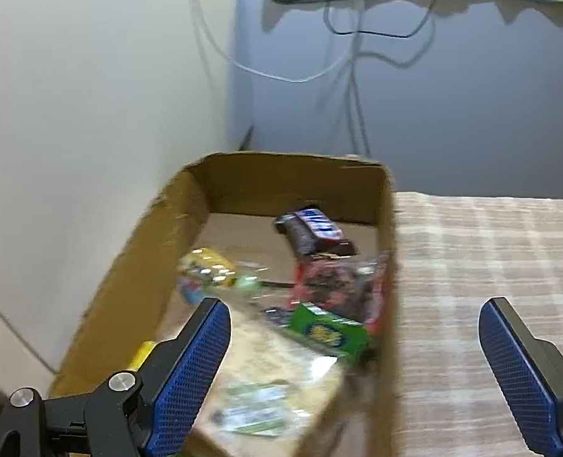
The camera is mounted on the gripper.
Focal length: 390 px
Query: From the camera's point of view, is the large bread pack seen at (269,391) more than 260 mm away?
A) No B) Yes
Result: A
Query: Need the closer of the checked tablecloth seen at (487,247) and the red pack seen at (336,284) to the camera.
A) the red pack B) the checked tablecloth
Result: A
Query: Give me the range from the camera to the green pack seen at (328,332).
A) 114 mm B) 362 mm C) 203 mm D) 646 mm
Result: C
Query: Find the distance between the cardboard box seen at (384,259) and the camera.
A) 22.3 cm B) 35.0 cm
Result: A
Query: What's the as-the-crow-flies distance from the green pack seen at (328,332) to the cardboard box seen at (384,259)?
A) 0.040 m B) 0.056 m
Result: B
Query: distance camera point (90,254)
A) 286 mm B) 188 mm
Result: A
